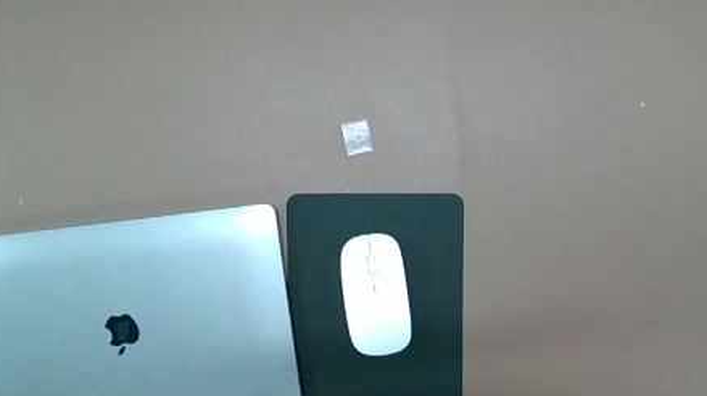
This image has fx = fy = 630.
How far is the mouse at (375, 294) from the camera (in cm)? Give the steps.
Real span ~ 11.1 cm
Edges: (368, 233), (383, 354)
Apparent span = sqrt((383 - 368)**2 + (354 - 233)**2) = 122 px
Depth = focal length * real span / apparent span = 630 * 11.1 / 122 = 57.3 cm
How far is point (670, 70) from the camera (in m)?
0.568
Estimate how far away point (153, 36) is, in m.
0.554
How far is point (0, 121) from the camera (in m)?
0.558
